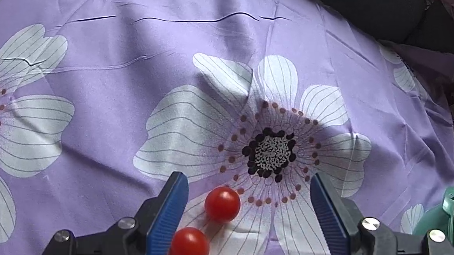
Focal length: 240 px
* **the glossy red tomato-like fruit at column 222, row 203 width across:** 2.6 centimeters
